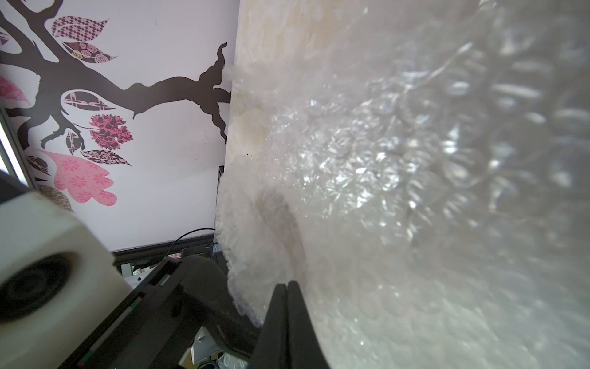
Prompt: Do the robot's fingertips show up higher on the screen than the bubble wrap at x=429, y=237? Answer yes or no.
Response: No.

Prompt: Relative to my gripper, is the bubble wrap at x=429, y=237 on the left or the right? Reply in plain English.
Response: Horizontally, the bubble wrap at x=429, y=237 is offset from the gripper to the right.

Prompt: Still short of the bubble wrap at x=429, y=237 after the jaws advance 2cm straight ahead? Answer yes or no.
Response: Yes.

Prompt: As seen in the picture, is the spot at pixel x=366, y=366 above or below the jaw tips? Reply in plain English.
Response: The spot at pixel x=366, y=366 appears below the jaw tips in the picture.

